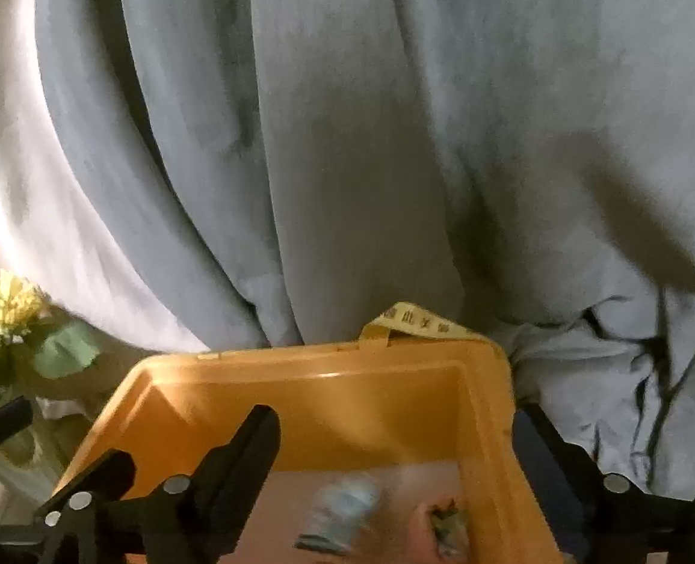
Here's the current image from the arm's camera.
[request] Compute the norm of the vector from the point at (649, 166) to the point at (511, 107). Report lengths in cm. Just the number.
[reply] 8.9
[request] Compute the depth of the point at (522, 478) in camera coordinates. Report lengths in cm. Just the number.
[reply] 14.2
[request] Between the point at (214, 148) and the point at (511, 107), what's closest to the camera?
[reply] point at (511, 107)
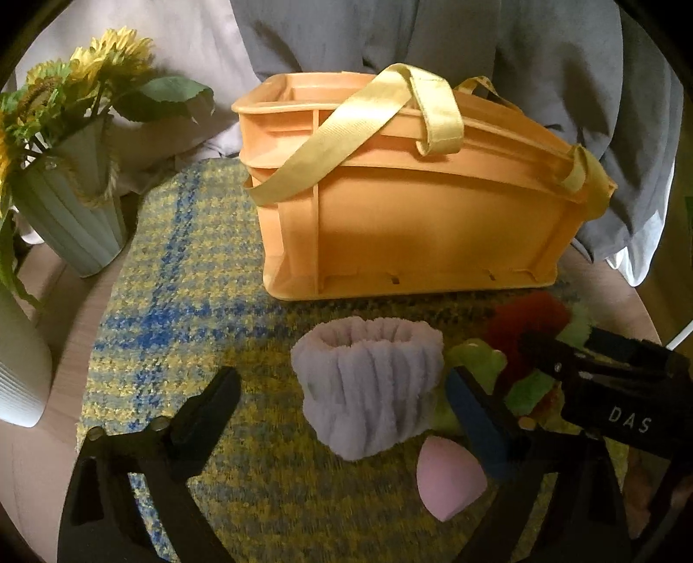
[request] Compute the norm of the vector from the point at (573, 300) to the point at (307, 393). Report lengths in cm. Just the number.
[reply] 30.1
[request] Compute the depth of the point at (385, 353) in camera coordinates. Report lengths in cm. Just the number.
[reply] 10.0
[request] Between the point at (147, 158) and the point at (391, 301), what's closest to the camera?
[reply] point at (391, 301)
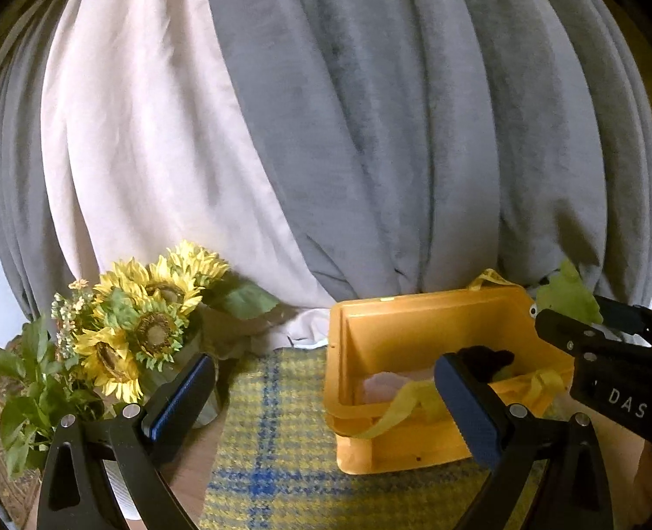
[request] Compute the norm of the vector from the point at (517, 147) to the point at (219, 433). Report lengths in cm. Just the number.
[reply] 62.1
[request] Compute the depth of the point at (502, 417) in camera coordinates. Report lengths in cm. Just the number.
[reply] 5.8
